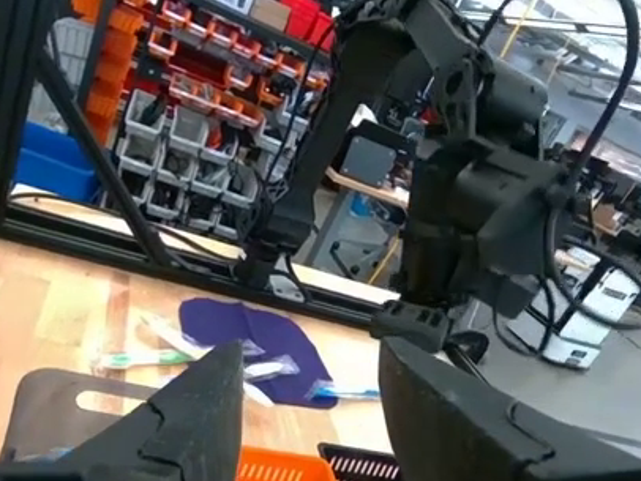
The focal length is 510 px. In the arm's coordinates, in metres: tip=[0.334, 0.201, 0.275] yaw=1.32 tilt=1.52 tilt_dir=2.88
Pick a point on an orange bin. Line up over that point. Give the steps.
Orange bin: at (291, 478)
Going straight down, the gripper lands: below the image
Error right in the image ≈ 0.100 m
Error up in the image ≈ 0.224 m
Image right, in the arm's axes = (cos(yaw), sin(yaw)) = (cos(1.32), sin(1.32)) = (0.248, 0.969)
Image up, in the arm's axes = (-sin(yaw), cos(yaw)) = (-0.969, 0.248)
Move = error right * image right + error up * image up = 0.100 * (0.248, 0.969) + 0.224 * (-0.969, 0.248) = (-0.192, 0.152) m
New position = tip + move = (0.334, 0.201) + (-0.192, 0.152) = (0.142, 0.353) m
Length of the move = sqrt((-0.192)^2 + 0.152^2) = 0.245 m
Lined up before moving (within 0.02 m)? 0.245 >= 0.02, so no
